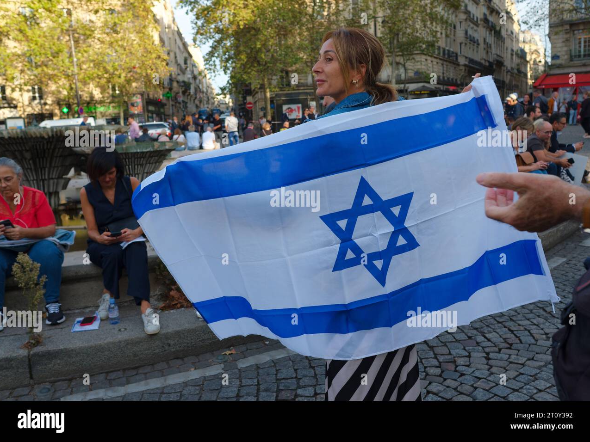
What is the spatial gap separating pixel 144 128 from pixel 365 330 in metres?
23.7

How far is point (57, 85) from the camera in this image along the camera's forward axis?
4170 centimetres

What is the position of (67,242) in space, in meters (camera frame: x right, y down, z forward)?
(-2.09, 0.19, 5.02)

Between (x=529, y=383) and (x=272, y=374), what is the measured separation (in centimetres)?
178

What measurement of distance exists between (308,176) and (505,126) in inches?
46.3

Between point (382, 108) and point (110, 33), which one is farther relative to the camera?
point (110, 33)

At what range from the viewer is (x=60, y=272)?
15.7 ft

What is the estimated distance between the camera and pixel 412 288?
2.46m

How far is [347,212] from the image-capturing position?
7.94ft

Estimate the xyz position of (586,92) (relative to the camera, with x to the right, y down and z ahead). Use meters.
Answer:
(12.12, -5.37, 22.79)

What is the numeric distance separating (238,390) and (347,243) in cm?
187

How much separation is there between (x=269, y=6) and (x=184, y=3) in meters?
5.38

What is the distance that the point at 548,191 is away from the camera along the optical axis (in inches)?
58.5

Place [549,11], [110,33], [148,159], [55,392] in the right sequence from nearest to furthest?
[55,392], [148,159], [549,11], [110,33]

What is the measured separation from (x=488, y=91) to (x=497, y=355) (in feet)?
7.13

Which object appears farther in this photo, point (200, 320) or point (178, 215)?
point (200, 320)

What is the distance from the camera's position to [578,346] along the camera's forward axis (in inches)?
60.4

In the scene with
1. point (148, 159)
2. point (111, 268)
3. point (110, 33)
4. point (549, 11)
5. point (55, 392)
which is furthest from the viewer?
point (110, 33)

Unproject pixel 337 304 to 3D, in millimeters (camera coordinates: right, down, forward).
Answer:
(186, 368, 2412)

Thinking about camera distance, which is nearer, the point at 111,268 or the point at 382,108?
the point at 382,108

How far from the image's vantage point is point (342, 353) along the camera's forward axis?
235 cm

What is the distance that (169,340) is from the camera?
4.38 meters

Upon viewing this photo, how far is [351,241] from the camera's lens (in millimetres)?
2387
